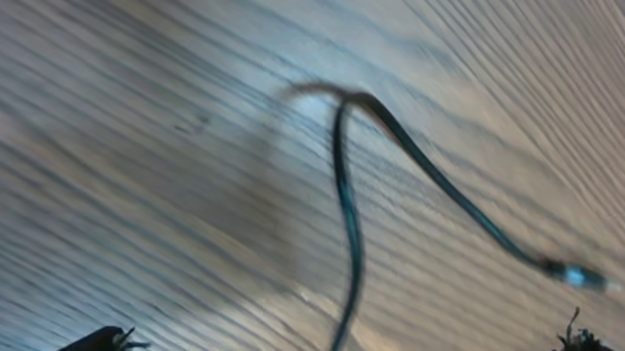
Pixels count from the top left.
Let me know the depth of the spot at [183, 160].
About 17.4 centimetres.

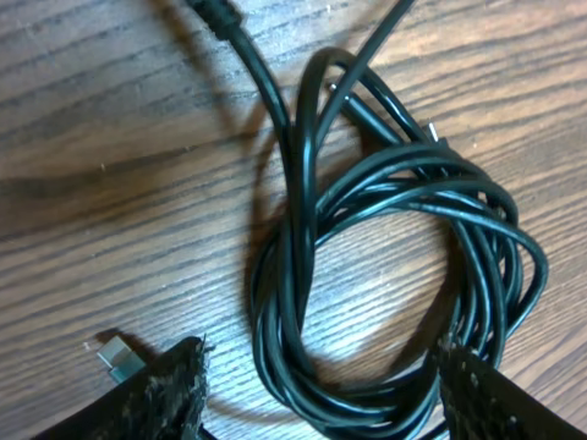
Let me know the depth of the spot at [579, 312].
About 19.3 centimetres.

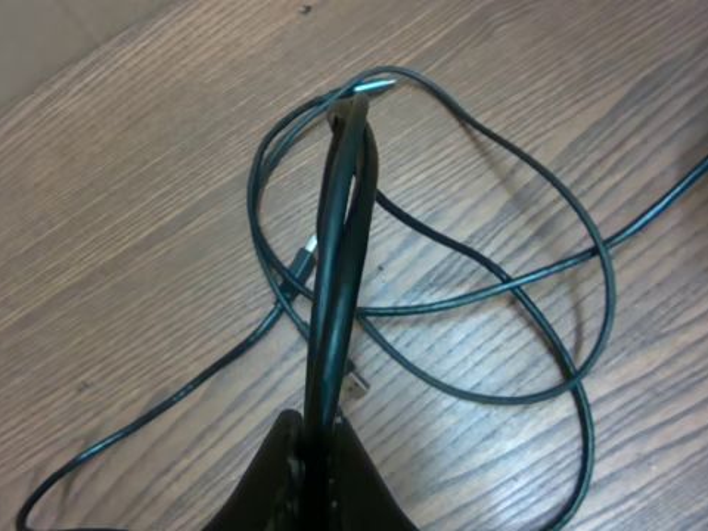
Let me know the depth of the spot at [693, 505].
About 23.2 centimetres.

